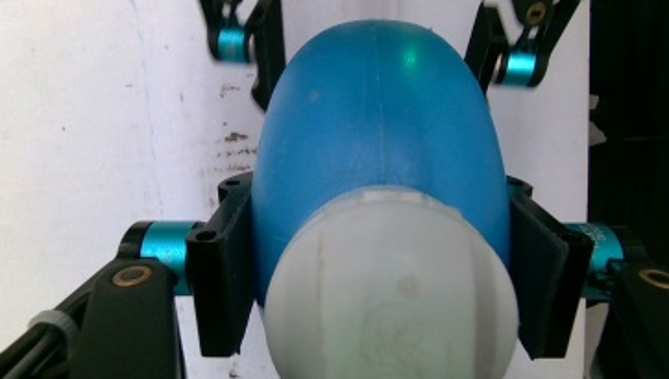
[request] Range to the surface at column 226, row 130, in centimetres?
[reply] About 28 cm.
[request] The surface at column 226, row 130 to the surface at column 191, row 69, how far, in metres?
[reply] 0.05 m or so.
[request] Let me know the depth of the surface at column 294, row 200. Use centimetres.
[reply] The surface at column 294, row 200 sits about 8 cm away.
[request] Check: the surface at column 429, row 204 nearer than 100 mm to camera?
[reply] yes
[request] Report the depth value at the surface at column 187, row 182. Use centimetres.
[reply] It's 29 cm away.
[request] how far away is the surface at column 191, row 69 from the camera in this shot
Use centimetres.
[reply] About 28 cm from the camera.
